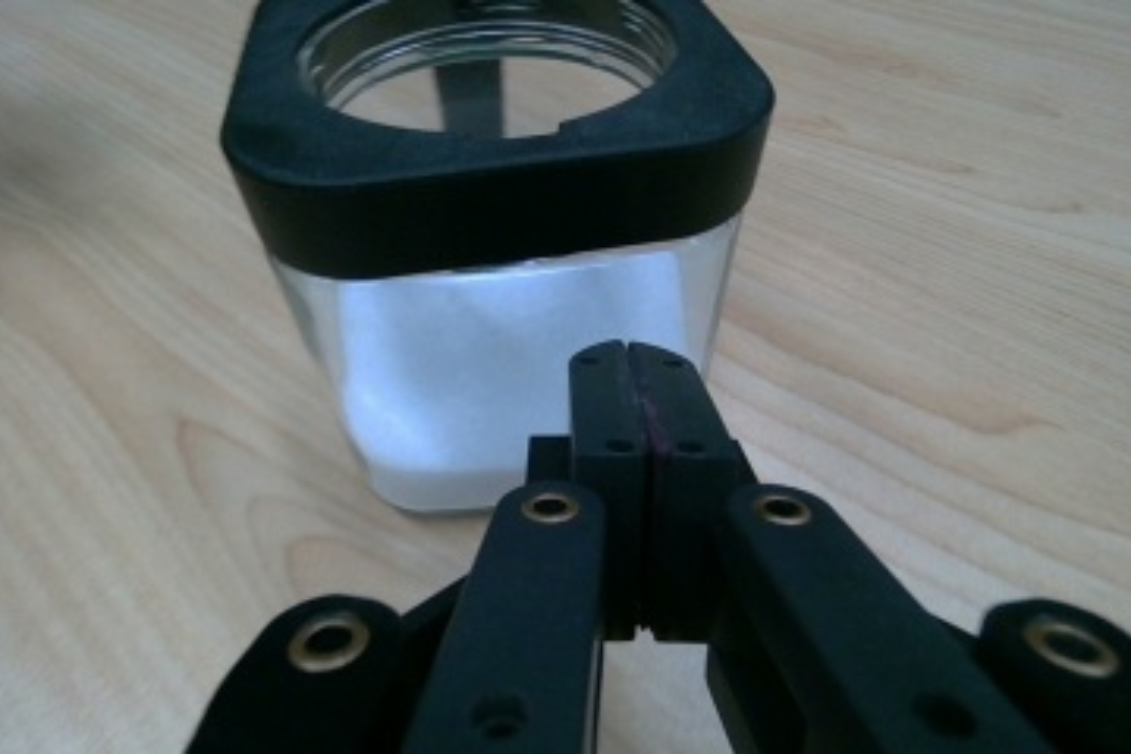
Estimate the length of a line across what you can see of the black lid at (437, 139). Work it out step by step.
Physical size ≈ 6.8 cm
Opposite edges: (224, 139), (761, 139)
Apparent size = 761 - 224 = 537 px
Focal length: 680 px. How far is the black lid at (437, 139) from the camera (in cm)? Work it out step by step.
Depth = focal length × physical size / apparent size = 680 × 6.8 / 537 = 8.6 cm
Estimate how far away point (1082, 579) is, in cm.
12.9
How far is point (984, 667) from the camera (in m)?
0.058
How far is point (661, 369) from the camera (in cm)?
10.0
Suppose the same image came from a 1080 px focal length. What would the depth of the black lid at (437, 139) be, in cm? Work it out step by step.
Depth = focal length × physical size / apparent size = 1080 × 6.8 / 537 = 13.7 cm
